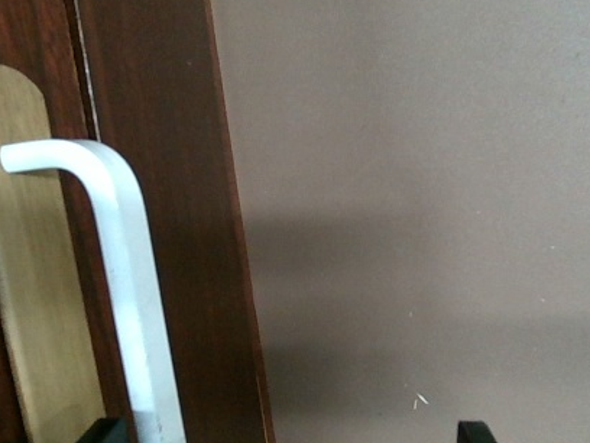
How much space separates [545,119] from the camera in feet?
0.822

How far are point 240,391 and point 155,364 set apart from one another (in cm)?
14.0

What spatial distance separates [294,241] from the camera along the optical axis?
0.296 m

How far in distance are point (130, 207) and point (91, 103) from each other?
60 mm

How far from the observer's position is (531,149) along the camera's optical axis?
254mm

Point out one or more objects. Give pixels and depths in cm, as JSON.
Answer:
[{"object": "brass backplate", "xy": [28, 306], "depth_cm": 14.9}]

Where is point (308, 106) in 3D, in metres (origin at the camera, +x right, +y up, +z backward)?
(0.007, 0.057, -0.283)

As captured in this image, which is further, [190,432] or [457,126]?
[457,126]

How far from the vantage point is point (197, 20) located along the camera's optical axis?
0.275 m

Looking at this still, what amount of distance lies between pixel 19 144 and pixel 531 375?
0.795ft

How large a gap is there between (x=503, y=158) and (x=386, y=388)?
0.434ft

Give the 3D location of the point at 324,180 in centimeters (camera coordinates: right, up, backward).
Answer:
(1.5, 2.1, -28.6)

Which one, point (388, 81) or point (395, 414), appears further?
point (395, 414)

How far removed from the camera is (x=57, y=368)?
0.156 meters

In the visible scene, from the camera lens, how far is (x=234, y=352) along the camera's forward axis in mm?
278

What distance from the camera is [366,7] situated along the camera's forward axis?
10.56 inches

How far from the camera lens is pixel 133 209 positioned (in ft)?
0.487

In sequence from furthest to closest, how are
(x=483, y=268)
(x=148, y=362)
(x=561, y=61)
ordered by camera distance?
(x=483, y=268) > (x=561, y=61) > (x=148, y=362)
